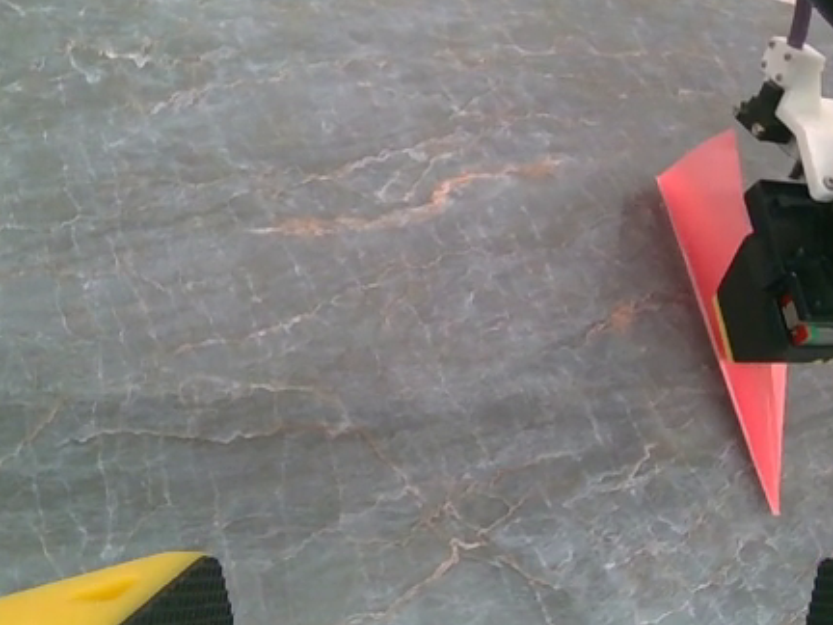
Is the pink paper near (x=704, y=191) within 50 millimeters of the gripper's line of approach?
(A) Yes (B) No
B
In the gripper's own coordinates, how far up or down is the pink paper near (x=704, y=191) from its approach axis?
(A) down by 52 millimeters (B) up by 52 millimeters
A
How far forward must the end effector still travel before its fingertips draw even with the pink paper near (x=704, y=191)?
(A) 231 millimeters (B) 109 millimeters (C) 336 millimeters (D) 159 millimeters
C
